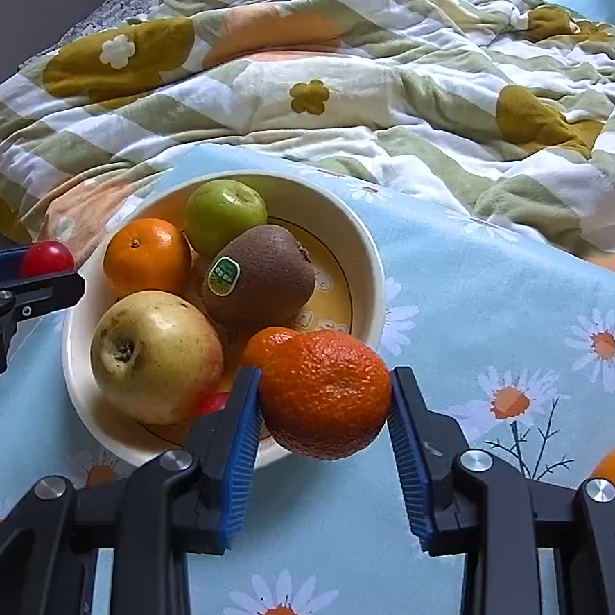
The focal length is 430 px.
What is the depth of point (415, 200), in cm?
31.3
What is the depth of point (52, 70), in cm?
68.3
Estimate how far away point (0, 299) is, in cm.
14.1
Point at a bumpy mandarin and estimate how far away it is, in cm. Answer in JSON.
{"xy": [326, 394], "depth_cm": 10.3}
